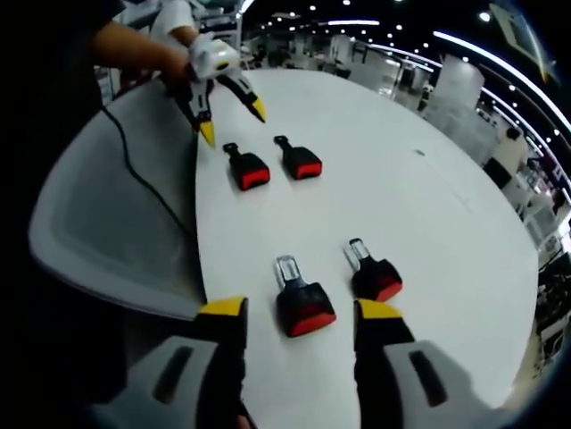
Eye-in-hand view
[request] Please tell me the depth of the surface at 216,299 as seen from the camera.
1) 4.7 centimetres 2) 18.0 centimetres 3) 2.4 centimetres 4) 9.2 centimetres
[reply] 2)
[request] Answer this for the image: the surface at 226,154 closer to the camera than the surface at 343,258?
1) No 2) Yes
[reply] 1)
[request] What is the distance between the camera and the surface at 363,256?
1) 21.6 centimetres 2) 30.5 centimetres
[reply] 1)
